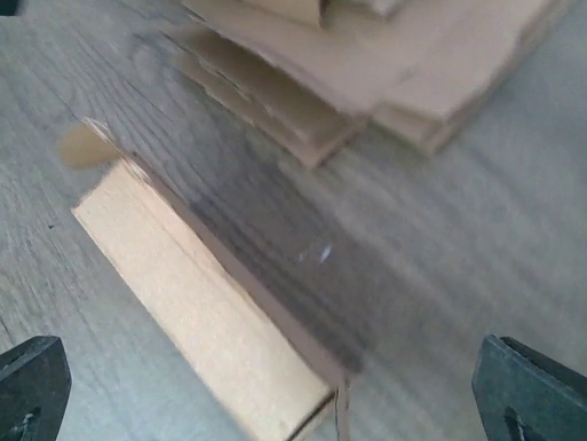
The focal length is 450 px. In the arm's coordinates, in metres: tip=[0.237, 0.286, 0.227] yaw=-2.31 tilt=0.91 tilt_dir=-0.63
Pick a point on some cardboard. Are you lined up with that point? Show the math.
Cardboard: at (262, 365)
Where the gripper would land if lowered straight down: (306, 395)
Error right in the image ≈ -0.020 m
Error up in the image ≈ 0.013 m
Image right, in the arm's axes = (cos(yaw), sin(yaw)) = (cos(-2.31), sin(-2.31)) = (-0.674, -0.739)
Image up, in the arm's axes = (-sin(yaw), cos(yaw)) = (0.739, -0.674)
Move = error right × image right + error up × image up = -0.020 × (-0.674, -0.739) + 0.013 × (0.739, -0.674) = (0.023, 0.006) m
Goal = tip + move = (0.237, 0.286) + (0.023, 0.006) = (0.260, 0.292) m
Length of the move = √(0.023² + 0.006²) = 0.024 m
Lined up (within 0.02 m)? 0.024 ≥ 0.02, so no
